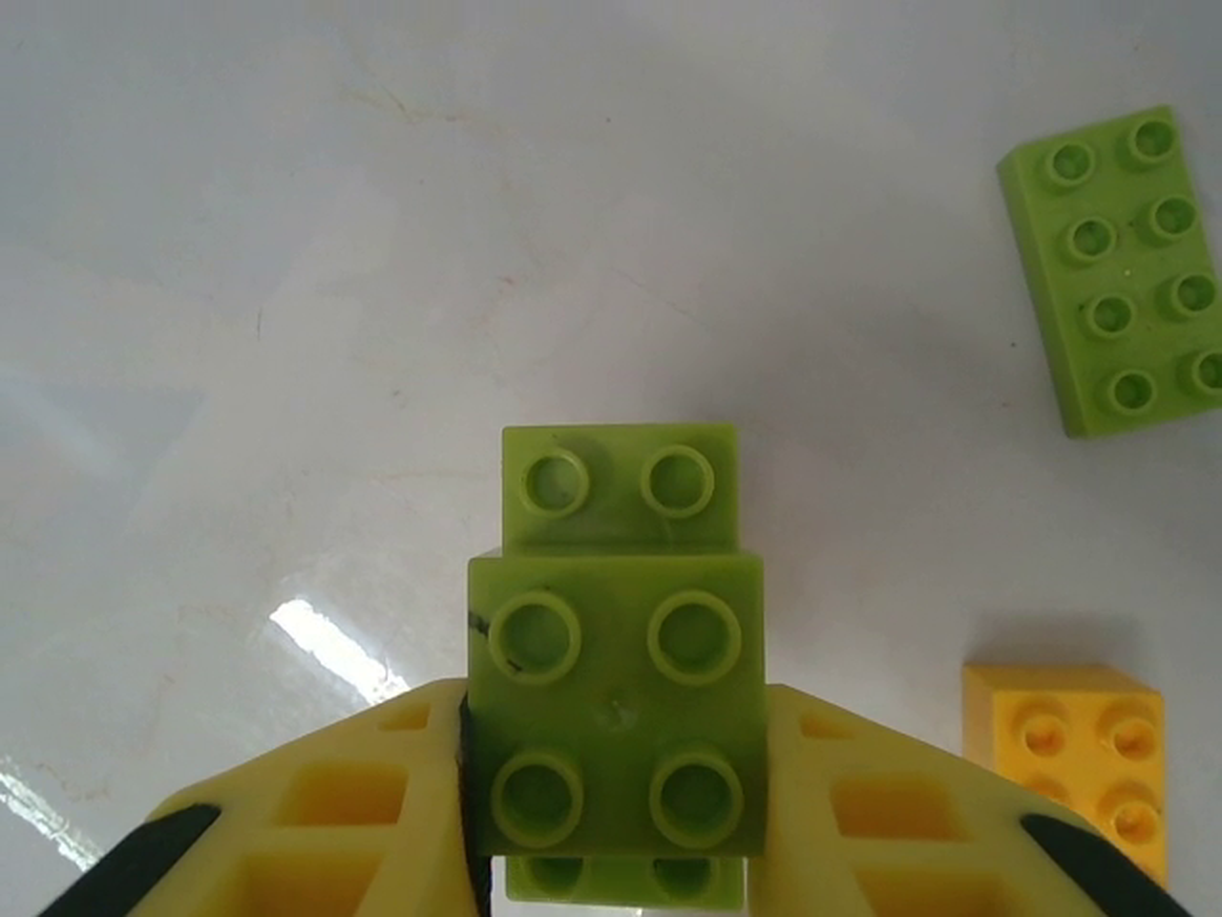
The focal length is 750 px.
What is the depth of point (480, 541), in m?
0.18
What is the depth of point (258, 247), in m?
0.19
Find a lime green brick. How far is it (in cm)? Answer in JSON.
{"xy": [1104, 211], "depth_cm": 15.5}
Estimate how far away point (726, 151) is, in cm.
17.3
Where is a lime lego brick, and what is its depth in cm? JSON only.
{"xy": [652, 486], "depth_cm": 8.9}
